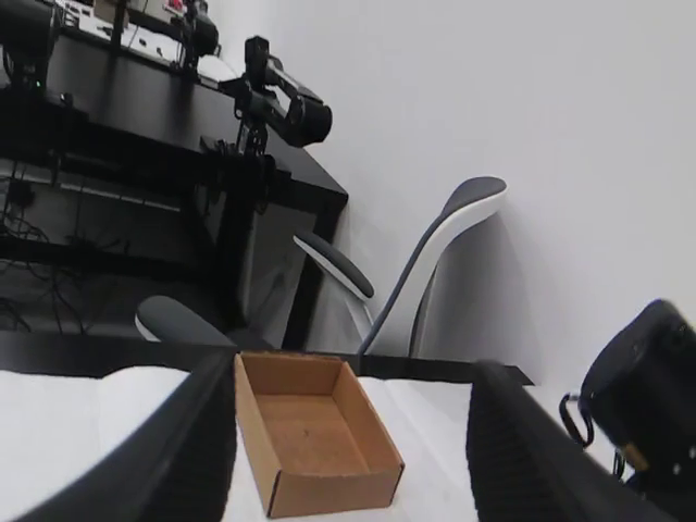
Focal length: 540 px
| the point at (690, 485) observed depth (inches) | 9.9 |
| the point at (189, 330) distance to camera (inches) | 22.9 |
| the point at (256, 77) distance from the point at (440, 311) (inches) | 22.7 |
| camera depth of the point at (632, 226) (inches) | 25.3 |
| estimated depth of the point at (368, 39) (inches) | 45.4 |
